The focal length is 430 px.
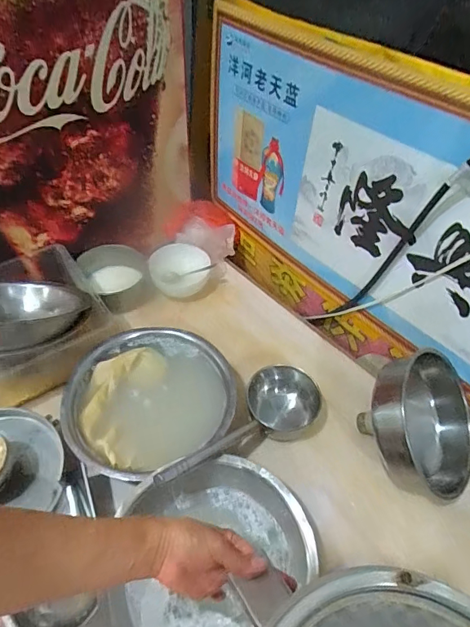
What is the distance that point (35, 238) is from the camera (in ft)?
3.16

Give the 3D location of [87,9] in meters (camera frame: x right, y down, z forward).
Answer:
(-0.271, -0.560, 0.787)

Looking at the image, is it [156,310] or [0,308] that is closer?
[0,308]

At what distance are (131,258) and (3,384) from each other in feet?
1.41

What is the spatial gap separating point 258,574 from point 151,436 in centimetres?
39.8

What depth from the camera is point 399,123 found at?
76.0cm

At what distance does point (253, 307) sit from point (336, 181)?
37.8 centimetres

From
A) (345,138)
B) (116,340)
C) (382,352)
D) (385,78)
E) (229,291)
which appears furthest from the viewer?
(229,291)

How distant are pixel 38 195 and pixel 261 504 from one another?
0.76 metres

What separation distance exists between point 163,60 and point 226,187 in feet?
1.22

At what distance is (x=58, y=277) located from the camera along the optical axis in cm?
100.6

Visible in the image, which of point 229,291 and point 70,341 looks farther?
point 229,291

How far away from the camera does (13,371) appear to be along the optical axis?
0.79 m

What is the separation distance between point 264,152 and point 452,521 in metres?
0.86

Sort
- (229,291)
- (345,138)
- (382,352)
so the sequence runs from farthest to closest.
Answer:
(229,291)
(382,352)
(345,138)

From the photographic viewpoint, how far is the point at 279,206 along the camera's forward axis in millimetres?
1052

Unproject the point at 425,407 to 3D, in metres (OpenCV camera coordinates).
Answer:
(0.377, 0.186, 0.847)

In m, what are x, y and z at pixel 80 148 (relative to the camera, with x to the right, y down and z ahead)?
(-0.328, -0.351, 0.909)

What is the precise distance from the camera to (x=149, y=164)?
1.06 meters

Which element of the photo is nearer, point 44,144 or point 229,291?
point 44,144

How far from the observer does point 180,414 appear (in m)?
0.82

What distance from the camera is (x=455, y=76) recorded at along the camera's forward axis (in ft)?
2.16

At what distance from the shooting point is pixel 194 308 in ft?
3.54
